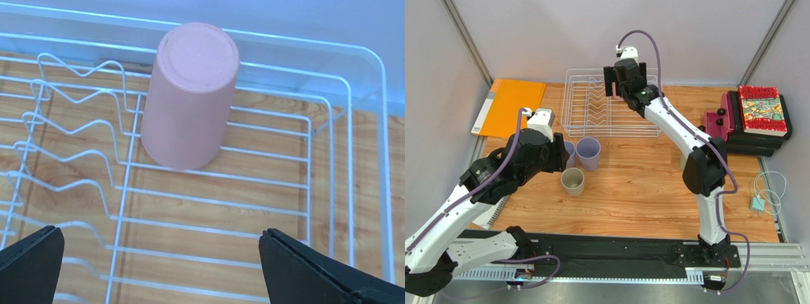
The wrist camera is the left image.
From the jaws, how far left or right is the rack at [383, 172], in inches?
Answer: About 6.9 inches right.
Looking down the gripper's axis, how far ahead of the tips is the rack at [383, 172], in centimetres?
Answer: 10.6 centimetres or so.
